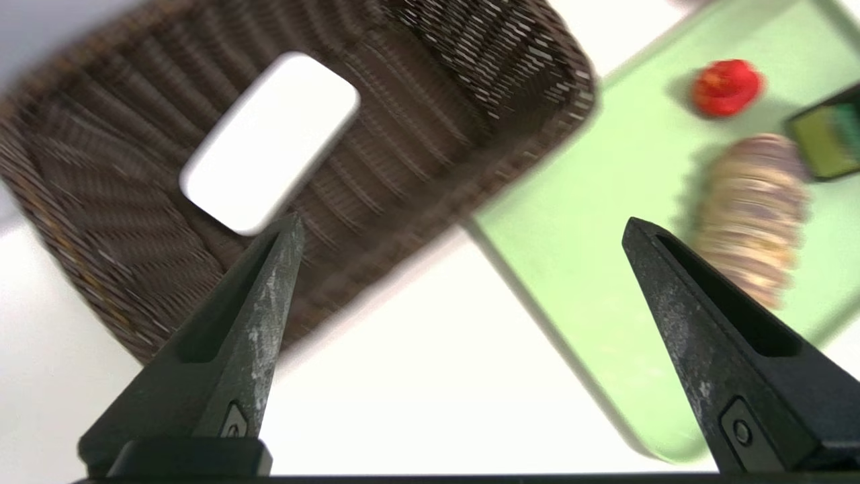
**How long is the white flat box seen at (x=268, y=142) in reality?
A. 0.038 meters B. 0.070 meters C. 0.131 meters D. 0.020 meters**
C

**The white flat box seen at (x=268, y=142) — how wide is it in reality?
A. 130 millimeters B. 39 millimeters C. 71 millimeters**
C

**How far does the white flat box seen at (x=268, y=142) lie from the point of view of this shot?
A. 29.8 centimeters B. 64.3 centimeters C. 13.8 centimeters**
A

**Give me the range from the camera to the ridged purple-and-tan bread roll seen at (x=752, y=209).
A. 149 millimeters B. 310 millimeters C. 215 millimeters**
B

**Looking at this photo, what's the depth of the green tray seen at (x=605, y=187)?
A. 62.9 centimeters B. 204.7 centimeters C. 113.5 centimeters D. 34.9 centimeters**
D

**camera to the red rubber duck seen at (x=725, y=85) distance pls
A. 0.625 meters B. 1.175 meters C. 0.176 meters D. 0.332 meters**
D

